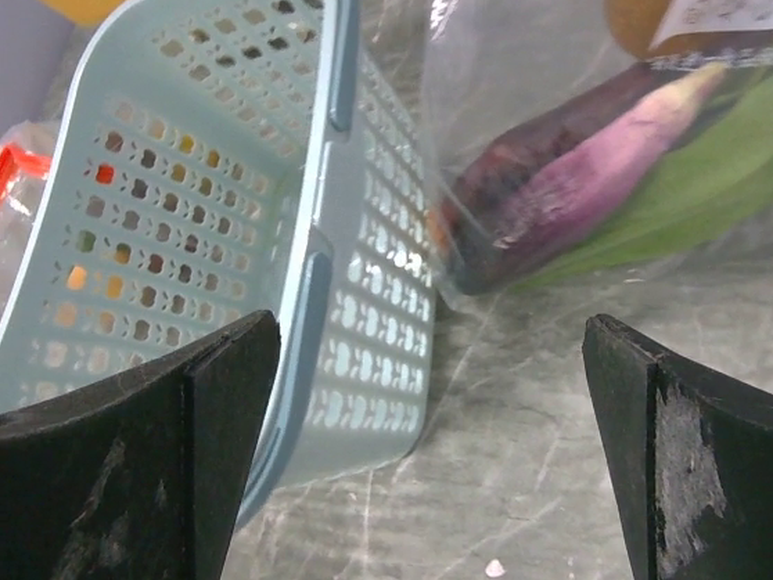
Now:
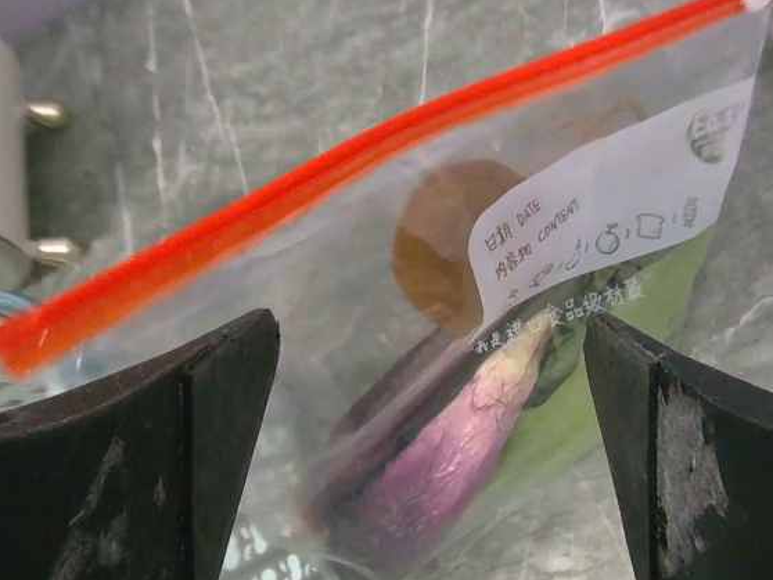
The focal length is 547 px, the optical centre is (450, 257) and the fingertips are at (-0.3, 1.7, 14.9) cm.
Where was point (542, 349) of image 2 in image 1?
[706, 92]
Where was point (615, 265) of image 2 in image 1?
out of view
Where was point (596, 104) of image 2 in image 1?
out of view
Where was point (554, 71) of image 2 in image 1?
out of view
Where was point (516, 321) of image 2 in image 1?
[694, 52]
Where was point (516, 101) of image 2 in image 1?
out of view
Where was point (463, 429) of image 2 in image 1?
[614, 137]
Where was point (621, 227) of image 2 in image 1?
out of view
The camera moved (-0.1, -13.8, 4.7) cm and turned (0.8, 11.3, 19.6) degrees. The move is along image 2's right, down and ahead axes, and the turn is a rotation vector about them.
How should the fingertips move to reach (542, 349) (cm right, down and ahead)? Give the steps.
In image 1: (706, 92)
Lens distortion: small
Corrected for the turn = (706, 92) rotated by (-0.8, -11.3, -19.6) degrees = (523, 55)
Shift in y = 55 - 349 = -294 px
Pixels from centre = 55 - 257 = -202 px
Depth = (focal length * move down - pixels from centre * move ahead) / shift = (547 * (-13.8) - (-202) * 4.7) / (-294) = (-7548.6 - (-949.4)) / (-294) = -6599.2 / (-294) = 22.4 cm
Right of the camera = (x - centre x) * depth / focal length = (542 - 450) * 22.4 / 547 = 3.8 cm
Down from the camera = (y - centre y) * depth / focal length = (349 - 257) * 22.4 / 547 = 3.8 cm
Offset = (right, down, depth) - fingertips = (3.8, 3.8, 22.4) - (-0.3, 1.7, 14.9) = (4.1, 2.1, 7.5) cm
Between the fingers? no
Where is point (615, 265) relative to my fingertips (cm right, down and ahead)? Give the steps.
In image 1: out of view, so can't triangulate
Depth by eye: about 21.1 cm
Right of the camera = (x - centre x) * depth / focal length = (615 - 450) * 21.1 / 547 = 6.4 cm
Down from the camera = (y - centre y) * depth / focal length = (265 - 257) * 21.1 / 547 = 0.3 cm
Offset = (right, down, depth) - fingertips = (6.4, 0.3, 21.1) - (-0.3, 1.7, 14.9) = (6.7, -1.4, 6.2) cm
Between the fingers? no
